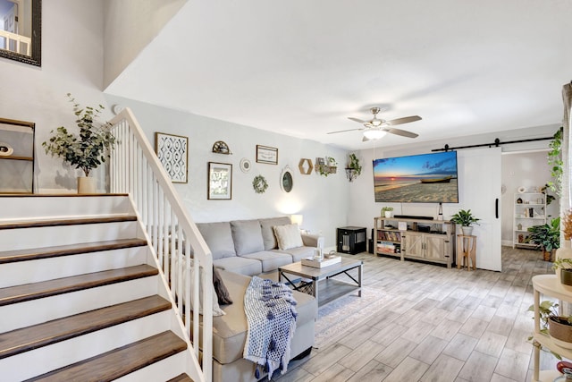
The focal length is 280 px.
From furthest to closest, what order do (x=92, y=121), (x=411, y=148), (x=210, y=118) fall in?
1. (x=411, y=148)
2. (x=210, y=118)
3. (x=92, y=121)

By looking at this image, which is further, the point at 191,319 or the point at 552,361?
the point at 552,361

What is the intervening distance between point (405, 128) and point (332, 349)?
3817 millimetres

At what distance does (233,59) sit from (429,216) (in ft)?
17.4

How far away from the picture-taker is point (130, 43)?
8.43 feet

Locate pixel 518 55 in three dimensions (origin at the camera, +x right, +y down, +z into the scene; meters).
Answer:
(1.93, -1.12, 2.33)

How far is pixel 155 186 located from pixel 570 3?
118 inches

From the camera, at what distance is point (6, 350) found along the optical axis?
1324 mm

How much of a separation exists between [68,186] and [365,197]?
5911 millimetres

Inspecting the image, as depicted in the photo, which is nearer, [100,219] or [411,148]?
[100,219]

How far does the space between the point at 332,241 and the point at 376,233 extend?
1.03 m

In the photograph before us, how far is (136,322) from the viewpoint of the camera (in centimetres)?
175

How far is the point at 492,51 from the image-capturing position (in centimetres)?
225

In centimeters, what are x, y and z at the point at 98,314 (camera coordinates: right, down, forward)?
(-115, 76, 172)

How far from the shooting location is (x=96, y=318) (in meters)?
1.67

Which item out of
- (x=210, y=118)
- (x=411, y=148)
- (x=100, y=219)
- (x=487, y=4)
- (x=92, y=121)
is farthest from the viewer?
(x=411, y=148)

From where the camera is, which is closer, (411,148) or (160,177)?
(160,177)

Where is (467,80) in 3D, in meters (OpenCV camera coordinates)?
(1.84, -1.11, 2.83)

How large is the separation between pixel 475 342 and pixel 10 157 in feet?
15.6

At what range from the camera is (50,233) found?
2.00m

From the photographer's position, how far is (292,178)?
18.9 feet

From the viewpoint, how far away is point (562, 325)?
1.65 meters

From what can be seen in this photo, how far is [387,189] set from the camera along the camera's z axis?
6.48m
